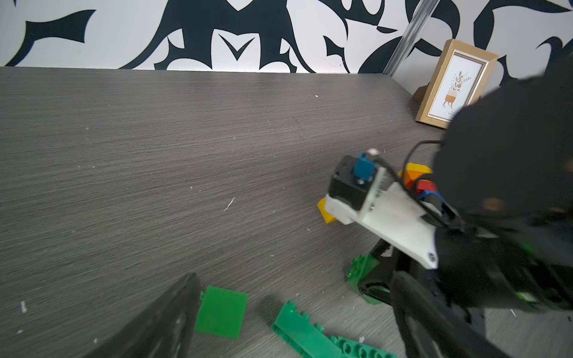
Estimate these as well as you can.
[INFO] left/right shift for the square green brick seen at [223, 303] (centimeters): 6.0 to the left
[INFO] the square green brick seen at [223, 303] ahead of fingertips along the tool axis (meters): 0.047
